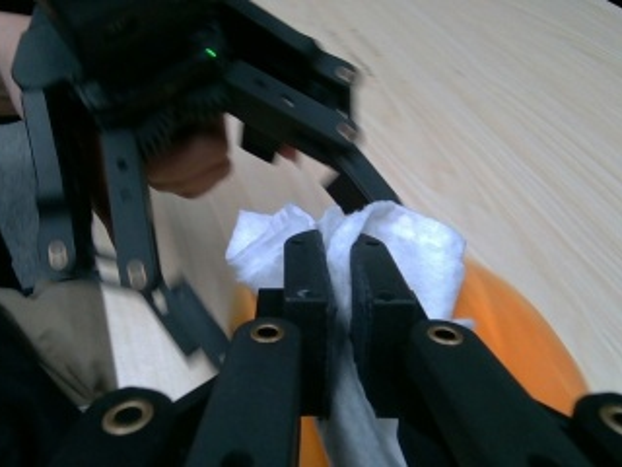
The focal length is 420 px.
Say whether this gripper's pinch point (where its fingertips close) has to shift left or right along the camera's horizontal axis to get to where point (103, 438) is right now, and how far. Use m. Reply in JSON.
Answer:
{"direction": "left", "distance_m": 0.028}

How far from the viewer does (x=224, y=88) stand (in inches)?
5.52

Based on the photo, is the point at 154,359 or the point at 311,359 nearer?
the point at 311,359

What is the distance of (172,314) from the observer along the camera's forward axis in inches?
4.62

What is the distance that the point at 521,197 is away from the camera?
309 millimetres

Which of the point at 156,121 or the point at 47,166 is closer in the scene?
the point at 47,166

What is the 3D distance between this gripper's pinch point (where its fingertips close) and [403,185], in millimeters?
212

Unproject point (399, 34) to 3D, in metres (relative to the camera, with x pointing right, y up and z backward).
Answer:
(0.092, 0.209, -0.447)

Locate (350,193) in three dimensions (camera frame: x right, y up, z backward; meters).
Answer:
(0.014, 0.014, -0.149)

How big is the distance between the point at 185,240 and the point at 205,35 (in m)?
0.16

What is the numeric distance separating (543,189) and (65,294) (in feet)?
1.23

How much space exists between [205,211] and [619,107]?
36.7 centimetres

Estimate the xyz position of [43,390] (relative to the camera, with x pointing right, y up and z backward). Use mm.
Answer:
(-162, -95, -247)

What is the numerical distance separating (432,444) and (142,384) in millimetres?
190

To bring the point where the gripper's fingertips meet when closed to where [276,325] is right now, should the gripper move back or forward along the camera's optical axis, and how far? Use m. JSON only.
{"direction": "back", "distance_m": 0.044}

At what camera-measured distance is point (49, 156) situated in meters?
0.12

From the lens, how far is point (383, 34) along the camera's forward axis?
0.45 metres

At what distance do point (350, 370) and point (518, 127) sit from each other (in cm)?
33.9

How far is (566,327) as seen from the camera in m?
0.25

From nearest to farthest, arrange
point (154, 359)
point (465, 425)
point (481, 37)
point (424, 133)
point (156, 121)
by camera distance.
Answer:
point (465, 425), point (156, 121), point (154, 359), point (424, 133), point (481, 37)

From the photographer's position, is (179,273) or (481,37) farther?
(481,37)

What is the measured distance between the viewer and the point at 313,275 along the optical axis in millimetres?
82

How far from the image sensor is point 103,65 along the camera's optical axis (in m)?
0.12

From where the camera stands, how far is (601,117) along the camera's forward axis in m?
0.37

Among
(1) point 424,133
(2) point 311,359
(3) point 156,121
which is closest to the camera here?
(2) point 311,359

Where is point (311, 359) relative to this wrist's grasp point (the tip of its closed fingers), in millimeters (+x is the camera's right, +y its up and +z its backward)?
(-3, -16, 38)

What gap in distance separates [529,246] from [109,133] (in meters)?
0.26
